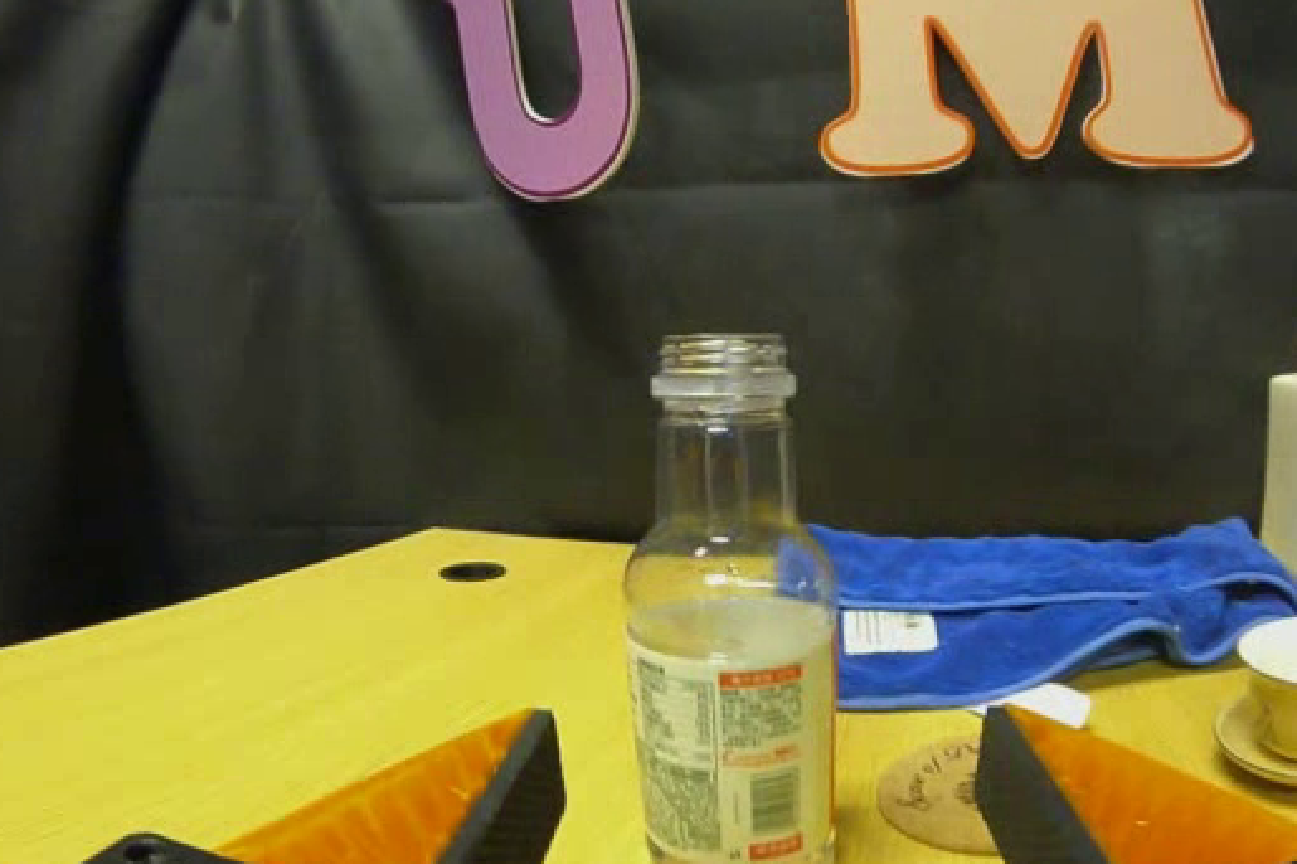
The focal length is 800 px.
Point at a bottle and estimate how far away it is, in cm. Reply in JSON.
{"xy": [729, 580], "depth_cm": 20.0}
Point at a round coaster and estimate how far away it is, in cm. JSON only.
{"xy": [930, 782], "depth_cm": 28.0}
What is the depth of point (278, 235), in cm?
70.8
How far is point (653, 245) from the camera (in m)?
0.646
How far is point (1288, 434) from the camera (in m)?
0.481
